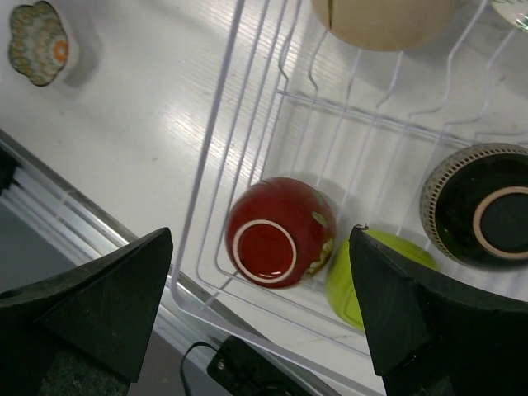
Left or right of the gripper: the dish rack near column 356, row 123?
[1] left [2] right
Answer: [2] right
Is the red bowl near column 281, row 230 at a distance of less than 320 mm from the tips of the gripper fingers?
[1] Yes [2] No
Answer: [1] Yes
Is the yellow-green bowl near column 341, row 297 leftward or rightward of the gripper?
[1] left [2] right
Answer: [2] right
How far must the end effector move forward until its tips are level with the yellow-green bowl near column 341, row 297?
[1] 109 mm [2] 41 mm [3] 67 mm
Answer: [2] 41 mm
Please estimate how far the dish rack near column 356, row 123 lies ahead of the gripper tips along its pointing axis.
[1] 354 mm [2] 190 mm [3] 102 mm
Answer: [2] 190 mm
